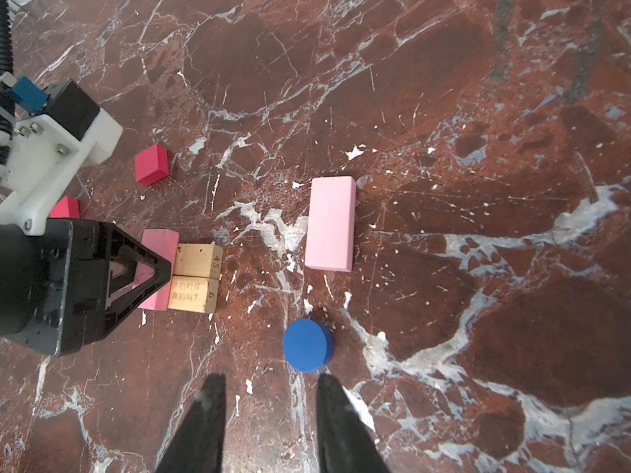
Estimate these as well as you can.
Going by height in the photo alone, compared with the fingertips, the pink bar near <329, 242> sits higher.
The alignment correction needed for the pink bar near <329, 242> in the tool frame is 4 centimeters right and 4 centimeters down.
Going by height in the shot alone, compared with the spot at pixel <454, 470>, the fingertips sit higher.
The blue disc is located 13 centimeters from the end effector's fingertips.
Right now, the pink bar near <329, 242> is 14 centimeters from the gripper tips.
